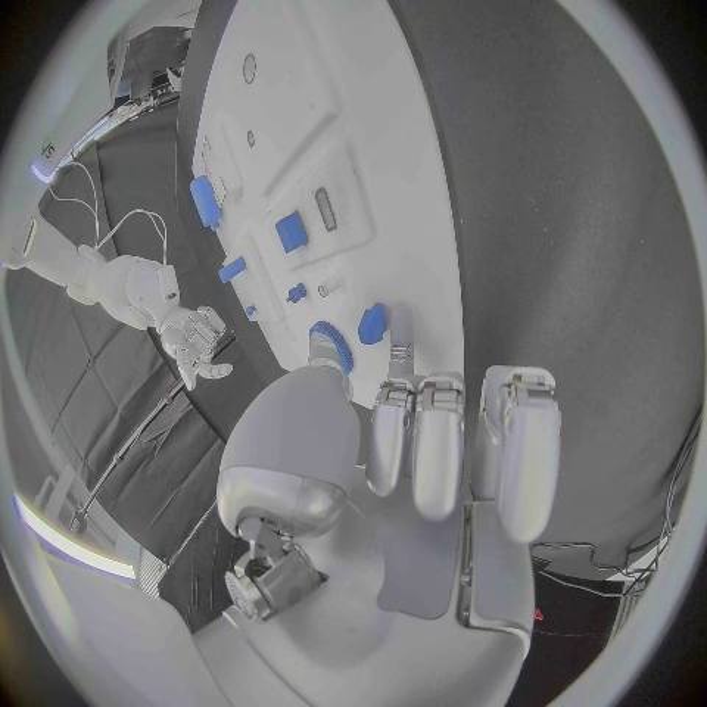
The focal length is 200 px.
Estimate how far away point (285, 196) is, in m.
0.138
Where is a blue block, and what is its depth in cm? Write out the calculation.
Pixel: (290, 229)
Edges: (285, 217), (297, 246)
Size in pixels = √((297 − 285)² + (246 − 217)²) = 31 px
Real size ≈ 2.1 cm
Distance = focal length × real size ÷ size in pixels = 200 × 2.1 ÷ 31 = 13.5 cm
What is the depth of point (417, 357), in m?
0.155
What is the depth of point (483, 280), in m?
0.097
